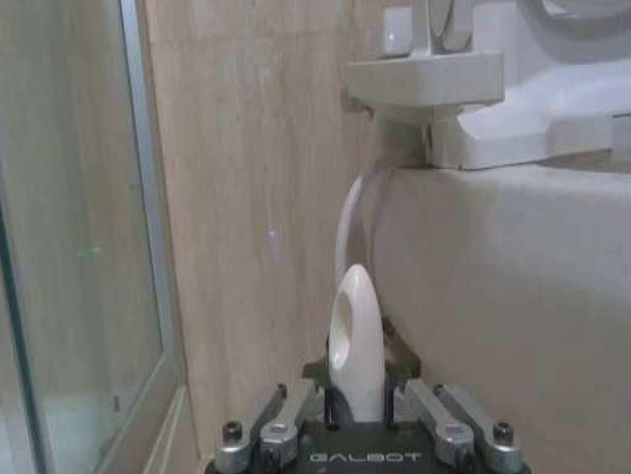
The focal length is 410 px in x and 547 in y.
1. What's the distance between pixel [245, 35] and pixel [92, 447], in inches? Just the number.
19.0
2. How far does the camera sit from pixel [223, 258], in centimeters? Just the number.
71.2
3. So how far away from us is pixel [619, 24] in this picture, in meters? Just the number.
0.446
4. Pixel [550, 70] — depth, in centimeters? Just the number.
44.8
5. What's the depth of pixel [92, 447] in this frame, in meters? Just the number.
0.462
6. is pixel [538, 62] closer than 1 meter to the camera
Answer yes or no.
Yes
